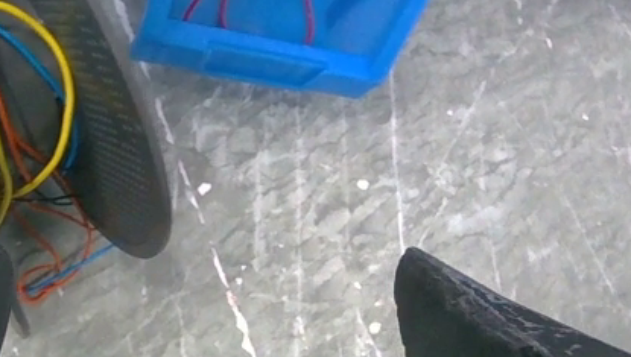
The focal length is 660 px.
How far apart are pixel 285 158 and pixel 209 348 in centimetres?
13.1

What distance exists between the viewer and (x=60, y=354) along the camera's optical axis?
13.39 inches

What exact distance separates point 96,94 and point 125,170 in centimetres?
3.3

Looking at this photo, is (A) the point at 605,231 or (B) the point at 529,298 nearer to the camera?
(B) the point at 529,298

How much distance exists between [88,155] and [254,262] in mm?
153

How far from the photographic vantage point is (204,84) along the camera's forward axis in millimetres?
417

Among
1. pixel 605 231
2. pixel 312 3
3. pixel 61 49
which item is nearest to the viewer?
pixel 61 49

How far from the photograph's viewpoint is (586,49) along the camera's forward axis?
0.584 metres

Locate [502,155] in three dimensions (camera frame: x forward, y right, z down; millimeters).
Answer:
(514, 138, -17)

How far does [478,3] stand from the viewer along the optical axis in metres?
0.542

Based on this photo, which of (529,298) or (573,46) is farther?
(573,46)

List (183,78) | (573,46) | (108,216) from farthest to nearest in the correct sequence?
(573,46) → (183,78) → (108,216)

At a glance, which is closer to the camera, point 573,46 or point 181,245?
point 181,245

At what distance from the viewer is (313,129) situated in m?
0.445

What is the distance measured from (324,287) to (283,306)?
31mm

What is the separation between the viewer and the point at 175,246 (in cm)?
38.3

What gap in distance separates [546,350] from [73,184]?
264 mm

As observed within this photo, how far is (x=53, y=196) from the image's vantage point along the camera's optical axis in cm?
35.5

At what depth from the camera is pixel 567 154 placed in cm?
54.4

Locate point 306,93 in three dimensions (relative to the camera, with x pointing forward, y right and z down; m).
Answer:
(0.450, -0.008, -0.058)

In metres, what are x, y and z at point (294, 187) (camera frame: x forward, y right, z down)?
(0.429, -0.015, 0.006)

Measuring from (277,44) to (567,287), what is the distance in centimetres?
29.0

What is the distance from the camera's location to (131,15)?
15.96 inches
